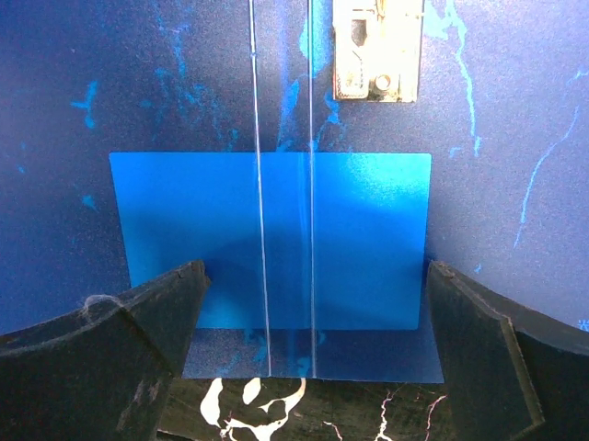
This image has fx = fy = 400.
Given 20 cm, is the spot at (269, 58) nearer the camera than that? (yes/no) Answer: yes
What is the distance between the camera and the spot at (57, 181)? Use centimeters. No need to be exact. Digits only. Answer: 15
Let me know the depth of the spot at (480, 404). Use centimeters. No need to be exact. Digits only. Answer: 9
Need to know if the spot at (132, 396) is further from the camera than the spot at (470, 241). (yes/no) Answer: no
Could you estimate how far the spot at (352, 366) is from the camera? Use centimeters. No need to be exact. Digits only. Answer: 16
